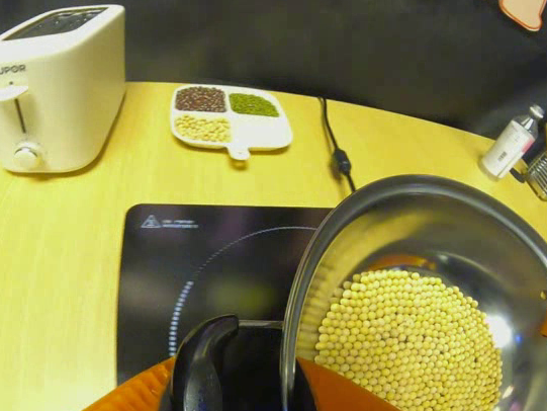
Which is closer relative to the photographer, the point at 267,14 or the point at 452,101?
the point at 267,14

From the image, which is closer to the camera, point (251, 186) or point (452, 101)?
point (251, 186)

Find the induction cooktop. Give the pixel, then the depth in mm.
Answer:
(198, 257), 208 mm

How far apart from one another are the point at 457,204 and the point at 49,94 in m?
0.330

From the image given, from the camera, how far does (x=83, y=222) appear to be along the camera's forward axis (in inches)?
9.92

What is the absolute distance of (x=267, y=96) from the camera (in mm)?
463

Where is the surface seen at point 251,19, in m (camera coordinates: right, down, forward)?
(-0.024, -0.306, 0.398)

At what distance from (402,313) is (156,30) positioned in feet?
1.608

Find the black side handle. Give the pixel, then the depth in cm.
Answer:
[204, 377], 9.9 cm

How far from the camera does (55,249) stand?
225mm

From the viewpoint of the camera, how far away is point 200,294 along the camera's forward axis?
0.191 metres

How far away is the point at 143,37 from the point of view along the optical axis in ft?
1.282

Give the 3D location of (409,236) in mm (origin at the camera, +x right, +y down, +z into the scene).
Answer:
(99, 24, 217)

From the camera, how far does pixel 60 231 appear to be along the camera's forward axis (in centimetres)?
23.8

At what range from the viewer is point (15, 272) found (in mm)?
198

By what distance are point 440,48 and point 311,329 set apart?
1.831 feet

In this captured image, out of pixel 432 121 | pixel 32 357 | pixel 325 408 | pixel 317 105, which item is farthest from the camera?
pixel 432 121

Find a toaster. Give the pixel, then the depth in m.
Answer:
[53, 89], 0.205 m

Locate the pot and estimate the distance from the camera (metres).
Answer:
(431,317), 0.204 metres

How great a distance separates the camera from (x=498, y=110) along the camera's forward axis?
588 millimetres

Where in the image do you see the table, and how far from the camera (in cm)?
[26, 276], 20.0 cm

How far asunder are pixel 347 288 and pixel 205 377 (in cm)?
12.7
